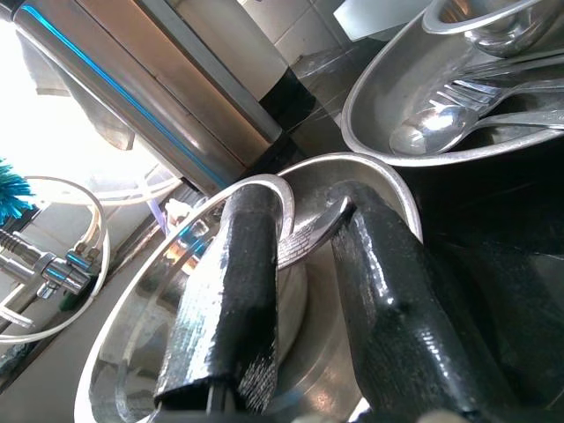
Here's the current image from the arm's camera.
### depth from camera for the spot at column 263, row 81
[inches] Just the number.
16.2

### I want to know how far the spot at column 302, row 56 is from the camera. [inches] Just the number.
21.7

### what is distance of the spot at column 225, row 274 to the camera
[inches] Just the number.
2.4

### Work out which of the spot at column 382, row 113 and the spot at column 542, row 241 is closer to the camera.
spot at column 542, row 241

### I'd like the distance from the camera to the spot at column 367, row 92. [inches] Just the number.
9.0

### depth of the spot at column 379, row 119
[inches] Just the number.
8.2

